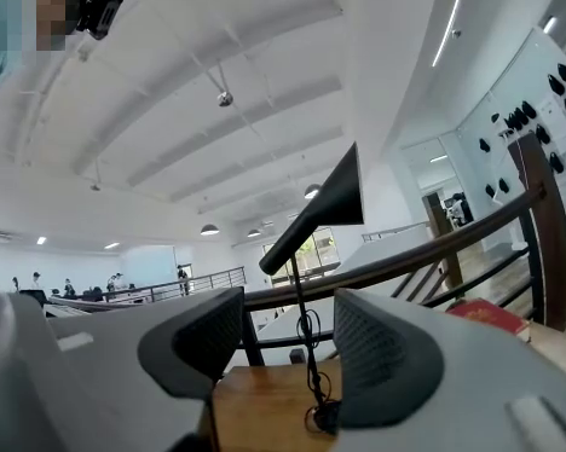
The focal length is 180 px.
Work out how far the point at (434, 212) is from the camera's viewpoint.
Answer:
About 1.72 m.
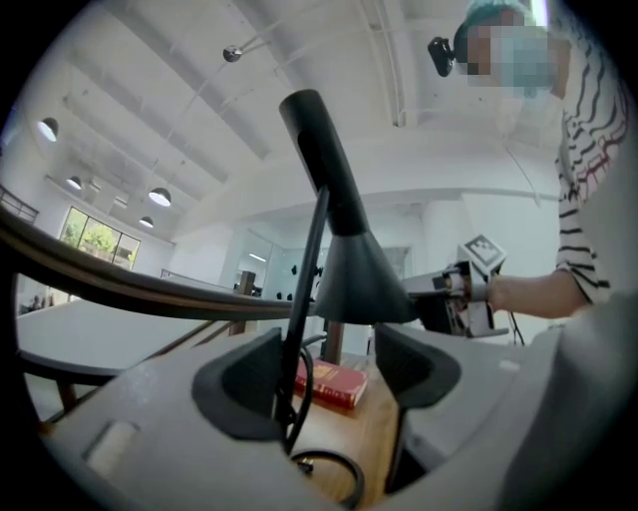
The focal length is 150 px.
Work out how far the point at (431, 228) is from the camera's viewpoint.
Answer:
About 2.62 m.
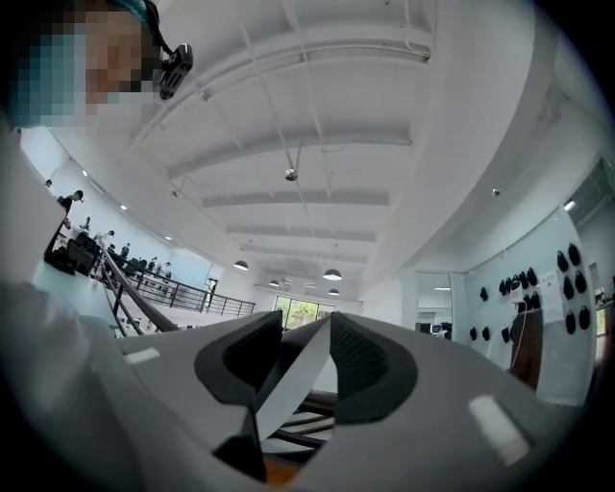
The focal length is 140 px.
Work out how far the point at (207, 131) is from the camera's viewpoint.
Answer:
About 2.01 m.
